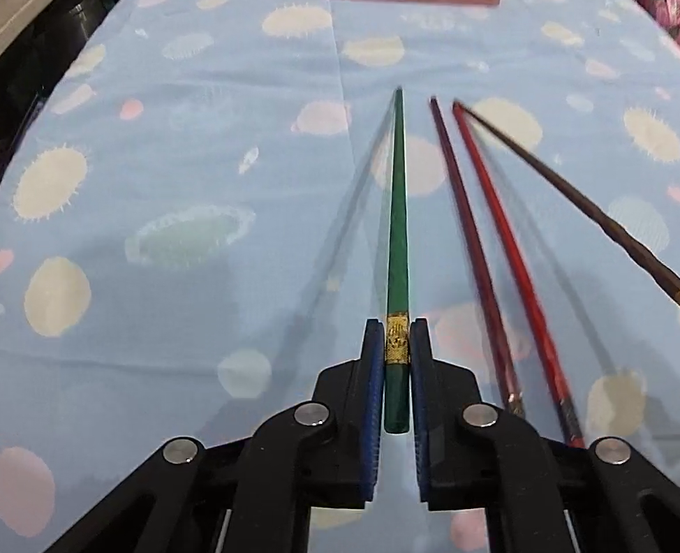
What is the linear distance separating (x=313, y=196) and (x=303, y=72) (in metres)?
0.116

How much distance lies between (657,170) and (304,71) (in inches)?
10.94

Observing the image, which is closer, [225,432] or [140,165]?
[225,432]

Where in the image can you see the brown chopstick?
[599,218]

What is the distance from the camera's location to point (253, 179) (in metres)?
0.242

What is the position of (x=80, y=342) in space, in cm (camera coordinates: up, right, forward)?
(-3.8, -13.6, 19.4)

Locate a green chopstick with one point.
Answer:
(397, 214)

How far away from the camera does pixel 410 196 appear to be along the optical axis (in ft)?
0.775

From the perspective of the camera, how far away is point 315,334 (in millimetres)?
199

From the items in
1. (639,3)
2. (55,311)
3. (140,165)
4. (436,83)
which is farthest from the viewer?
(639,3)

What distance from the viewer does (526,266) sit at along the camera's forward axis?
0.705 ft

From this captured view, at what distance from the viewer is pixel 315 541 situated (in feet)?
0.510

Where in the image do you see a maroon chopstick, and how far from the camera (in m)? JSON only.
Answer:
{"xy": [469, 241], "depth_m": 0.220}

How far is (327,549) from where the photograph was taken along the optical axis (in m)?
0.154

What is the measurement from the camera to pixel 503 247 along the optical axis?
221mm

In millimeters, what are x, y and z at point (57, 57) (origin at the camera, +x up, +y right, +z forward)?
(325, -474, 517)

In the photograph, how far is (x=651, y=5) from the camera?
70.2 cm

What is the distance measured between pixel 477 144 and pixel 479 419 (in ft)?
0.717

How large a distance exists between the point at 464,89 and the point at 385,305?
7.09 inches

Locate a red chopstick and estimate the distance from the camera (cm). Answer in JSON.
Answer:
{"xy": [520, 269], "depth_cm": 21.1}

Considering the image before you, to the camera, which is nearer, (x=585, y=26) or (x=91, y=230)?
(x=91, y=230)
